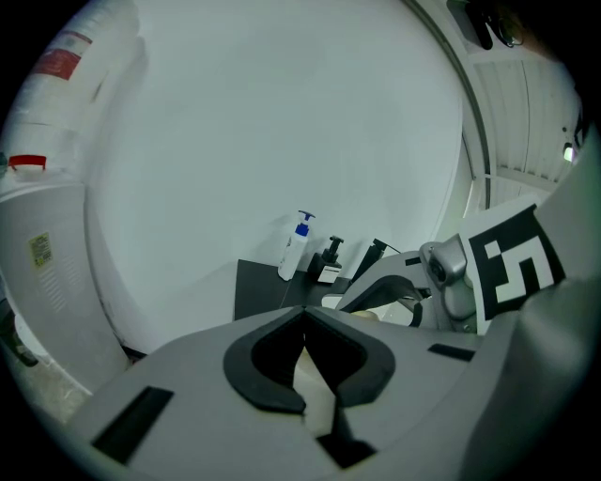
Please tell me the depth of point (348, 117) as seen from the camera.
31.1 cm
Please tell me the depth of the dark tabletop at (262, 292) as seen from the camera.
26.1 cm
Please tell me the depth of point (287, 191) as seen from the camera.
33.5 cm
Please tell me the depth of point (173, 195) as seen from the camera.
24.6 cm
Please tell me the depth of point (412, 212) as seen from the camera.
53.5 cm
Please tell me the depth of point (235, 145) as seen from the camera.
25.9 cm
